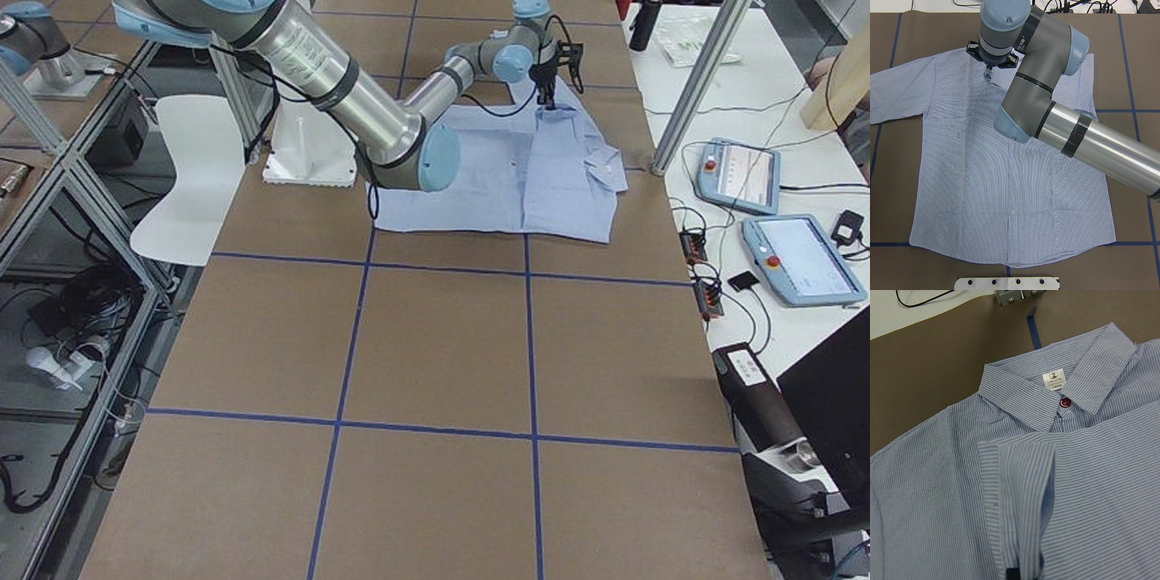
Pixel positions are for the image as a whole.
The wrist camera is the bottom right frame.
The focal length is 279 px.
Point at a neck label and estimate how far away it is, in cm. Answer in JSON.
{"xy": [1054, 378], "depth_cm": 34.3}
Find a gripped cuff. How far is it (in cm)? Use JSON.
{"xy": [1020, 471], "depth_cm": 18.0}
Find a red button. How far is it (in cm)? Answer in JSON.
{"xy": [1066, 403], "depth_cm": 32.8}
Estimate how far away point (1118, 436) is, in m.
0.305
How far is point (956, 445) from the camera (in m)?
0.351
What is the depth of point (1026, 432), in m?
0.338
